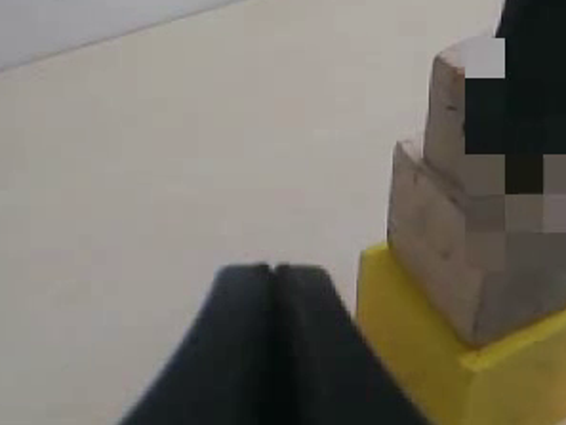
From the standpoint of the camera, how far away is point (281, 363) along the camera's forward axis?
0.098 m

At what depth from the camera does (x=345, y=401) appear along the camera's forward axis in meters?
0.087

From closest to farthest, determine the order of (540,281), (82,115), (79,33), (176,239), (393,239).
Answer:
(540,281) → (393,239) → (176,239) → (82,115) → (79,33)

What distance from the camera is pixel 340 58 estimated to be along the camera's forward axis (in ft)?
2.206

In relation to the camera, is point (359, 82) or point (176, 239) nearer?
point (176, 239)

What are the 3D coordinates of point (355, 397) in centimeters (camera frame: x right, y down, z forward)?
(0.6, 1.6, 8.7)

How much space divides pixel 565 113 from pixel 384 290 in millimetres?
106

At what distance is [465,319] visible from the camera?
0.305 m

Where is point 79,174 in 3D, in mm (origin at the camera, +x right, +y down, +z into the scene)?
(-127, -24, 584)

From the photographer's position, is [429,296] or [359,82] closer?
[429,296]

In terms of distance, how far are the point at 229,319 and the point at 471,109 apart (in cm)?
18.3

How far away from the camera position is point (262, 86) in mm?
649

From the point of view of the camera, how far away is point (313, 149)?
600 mm

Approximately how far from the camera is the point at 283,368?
0.321ft

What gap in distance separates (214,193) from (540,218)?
1.026 ft

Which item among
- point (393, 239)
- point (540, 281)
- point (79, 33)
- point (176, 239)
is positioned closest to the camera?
point (540, 281)

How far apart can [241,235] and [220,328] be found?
1.468 ft

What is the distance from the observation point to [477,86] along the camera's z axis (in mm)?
264

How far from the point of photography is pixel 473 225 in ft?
0.923

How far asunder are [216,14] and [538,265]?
47.1cm

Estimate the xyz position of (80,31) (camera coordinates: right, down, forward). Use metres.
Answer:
(-0.149, -0.133, 0.679)

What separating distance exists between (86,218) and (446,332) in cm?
29.6

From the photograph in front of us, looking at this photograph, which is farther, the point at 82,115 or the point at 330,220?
the point at 82,115
